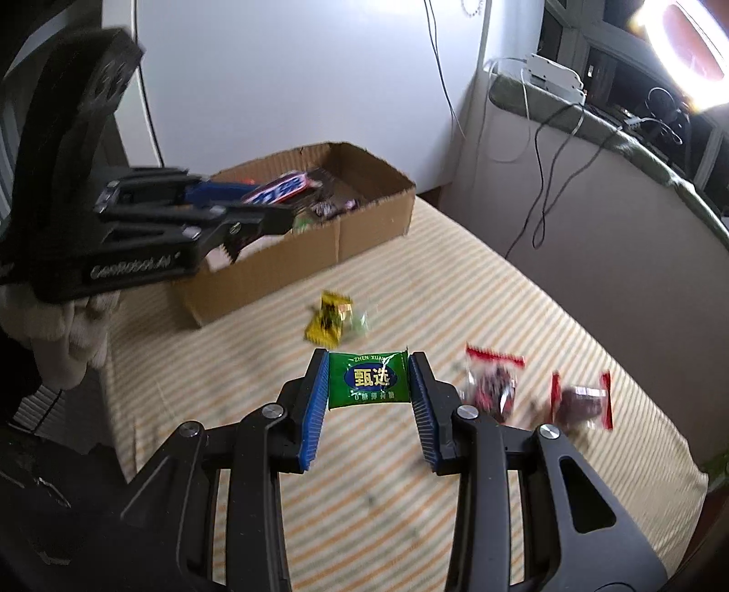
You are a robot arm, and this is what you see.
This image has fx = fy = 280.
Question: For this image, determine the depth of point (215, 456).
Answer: 6.1 centimetres

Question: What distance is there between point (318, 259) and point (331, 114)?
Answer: 26.4 centimetres

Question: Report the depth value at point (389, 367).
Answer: 11.9 centimetres

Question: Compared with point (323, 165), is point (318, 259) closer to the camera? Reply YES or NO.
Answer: YES

